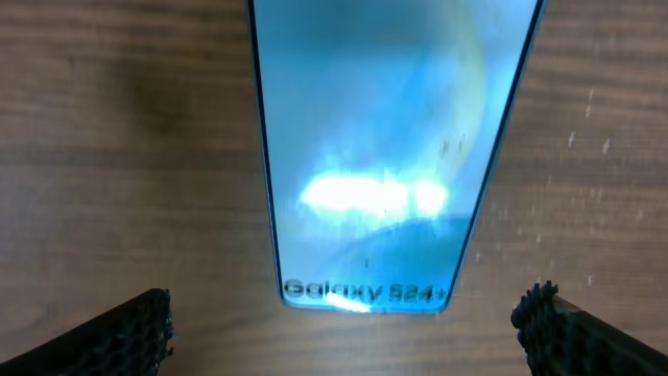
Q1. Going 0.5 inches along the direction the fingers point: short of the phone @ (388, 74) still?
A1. yes

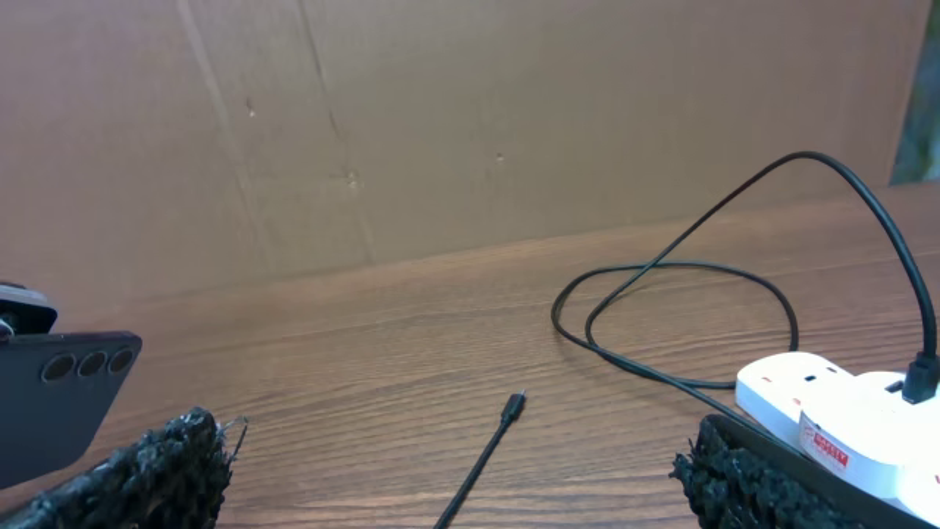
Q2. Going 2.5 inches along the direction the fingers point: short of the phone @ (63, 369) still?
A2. yes

